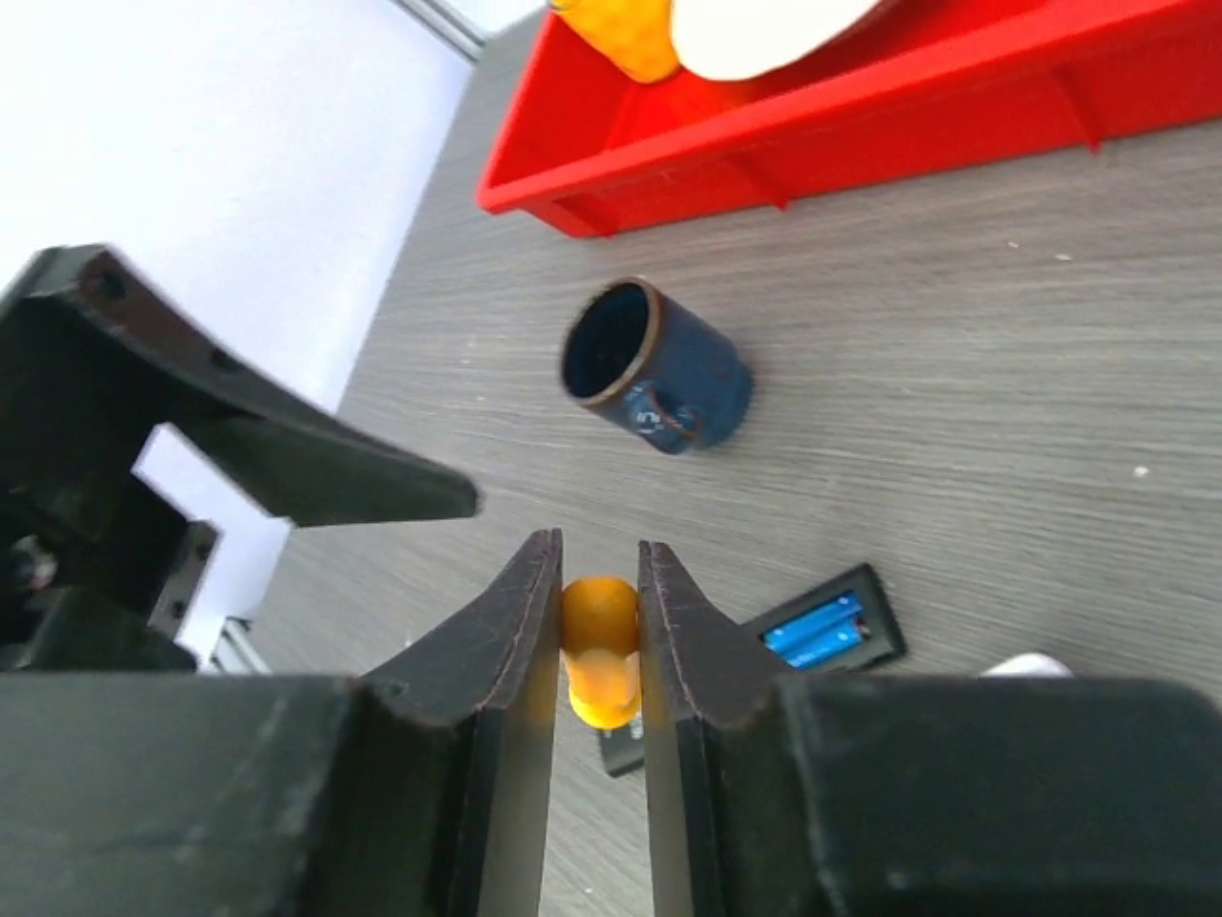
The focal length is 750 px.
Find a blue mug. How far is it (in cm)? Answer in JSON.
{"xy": [659, 373], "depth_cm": 32.4}
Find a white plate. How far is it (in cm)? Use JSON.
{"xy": [728, 39], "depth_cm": 42.2}
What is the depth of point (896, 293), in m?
0.33
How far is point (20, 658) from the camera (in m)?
0.17
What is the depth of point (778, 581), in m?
0.33
